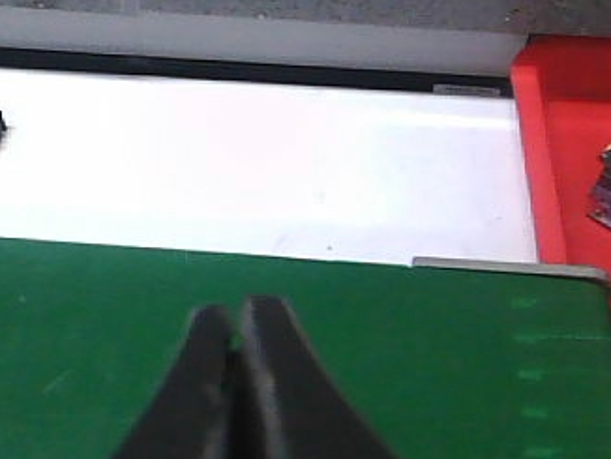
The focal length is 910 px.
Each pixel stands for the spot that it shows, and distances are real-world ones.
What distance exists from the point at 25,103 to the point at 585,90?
323 millimetres

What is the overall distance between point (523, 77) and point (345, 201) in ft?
0.397

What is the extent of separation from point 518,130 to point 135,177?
215 mm

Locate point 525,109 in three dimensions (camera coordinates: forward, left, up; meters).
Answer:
(0.492, -0.116, 0.064)

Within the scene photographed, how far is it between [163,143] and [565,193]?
0.714ft

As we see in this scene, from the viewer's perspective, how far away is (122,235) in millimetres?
475

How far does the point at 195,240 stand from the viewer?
1.554 feet

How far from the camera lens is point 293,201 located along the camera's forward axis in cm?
48.9

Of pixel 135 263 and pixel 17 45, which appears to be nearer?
pixel 135 263

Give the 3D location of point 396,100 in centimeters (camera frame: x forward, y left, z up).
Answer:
(53.6, -5.3, 7.6)

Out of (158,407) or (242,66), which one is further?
(242,66)

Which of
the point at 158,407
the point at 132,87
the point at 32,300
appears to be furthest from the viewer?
the point at 132,87

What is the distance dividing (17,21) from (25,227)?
13.3 cm

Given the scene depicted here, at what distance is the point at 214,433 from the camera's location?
0.085 m

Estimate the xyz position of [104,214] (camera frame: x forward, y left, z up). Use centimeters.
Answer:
(48.2, 10.7, 0.8)

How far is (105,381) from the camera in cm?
34.9

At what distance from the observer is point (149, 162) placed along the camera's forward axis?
504mm

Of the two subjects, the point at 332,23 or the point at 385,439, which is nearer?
the point at 385,439

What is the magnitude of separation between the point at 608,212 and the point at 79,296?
0.858 feet

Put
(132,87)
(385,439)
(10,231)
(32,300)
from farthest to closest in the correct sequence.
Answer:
(132,87)
(10,231)
(32,300)
(385,439)

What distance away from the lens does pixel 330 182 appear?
49.8 cm

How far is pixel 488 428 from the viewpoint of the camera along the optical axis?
340 millimetres

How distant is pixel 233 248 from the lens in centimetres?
47.1
